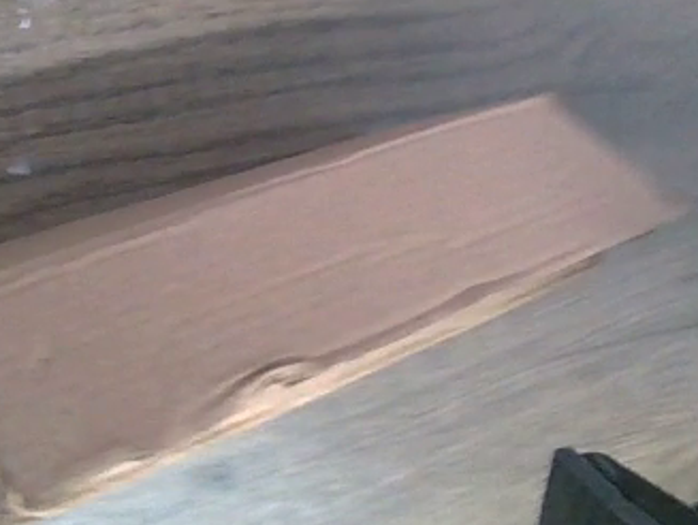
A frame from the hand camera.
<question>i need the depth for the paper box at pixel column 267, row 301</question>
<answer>Around 17.3 centimeters</answer>
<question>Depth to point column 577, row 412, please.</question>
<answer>Around 37.8 centimeters</answer>
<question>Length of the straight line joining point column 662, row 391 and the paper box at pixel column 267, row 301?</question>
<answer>Around 28.8 centimeters</answer>
